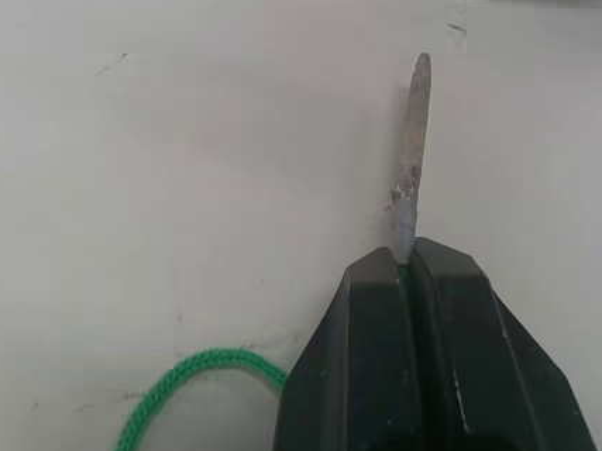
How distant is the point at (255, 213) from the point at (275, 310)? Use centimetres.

2.1cm

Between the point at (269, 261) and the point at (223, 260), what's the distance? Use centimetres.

0.9cm

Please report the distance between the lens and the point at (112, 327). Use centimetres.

10.0cm

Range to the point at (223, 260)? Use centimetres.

10.5cm

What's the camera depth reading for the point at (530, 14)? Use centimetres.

14.7cm

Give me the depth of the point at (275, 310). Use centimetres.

10.0cm

